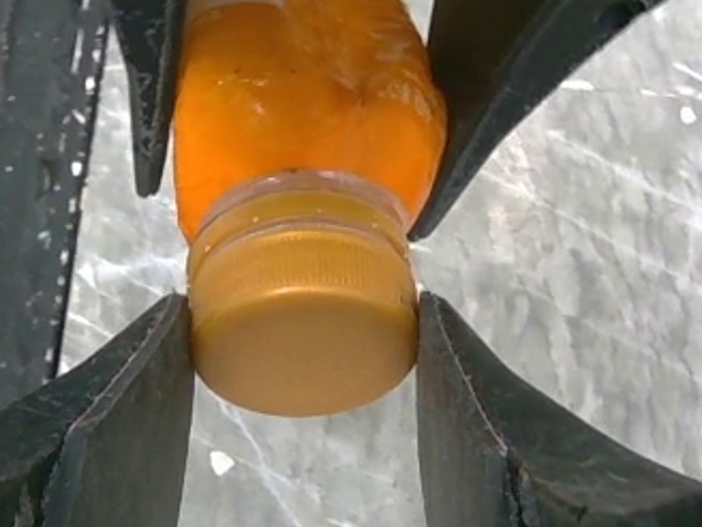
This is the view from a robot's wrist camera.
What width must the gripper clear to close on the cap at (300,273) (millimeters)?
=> around 36 millimeters
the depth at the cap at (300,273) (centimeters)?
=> around 13.1 centimeters
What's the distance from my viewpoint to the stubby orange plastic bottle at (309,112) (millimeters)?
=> around 151 millimeters
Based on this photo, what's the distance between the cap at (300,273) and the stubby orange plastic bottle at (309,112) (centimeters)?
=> around 3.3 centimeters
